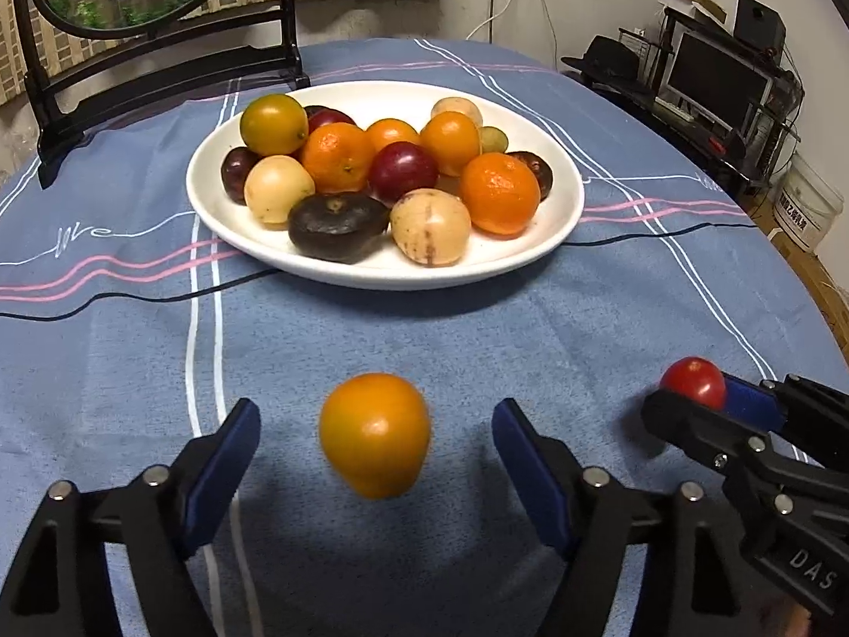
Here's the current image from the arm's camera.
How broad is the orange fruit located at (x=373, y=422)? ~3.5 centimetres
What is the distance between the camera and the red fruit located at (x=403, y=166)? ~18.5 centimetres
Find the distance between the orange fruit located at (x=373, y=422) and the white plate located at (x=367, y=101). ~28.5 centimetres
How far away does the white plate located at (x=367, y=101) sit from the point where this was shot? ~29.2 centimetres
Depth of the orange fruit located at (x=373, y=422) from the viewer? ~10.6 centimetres
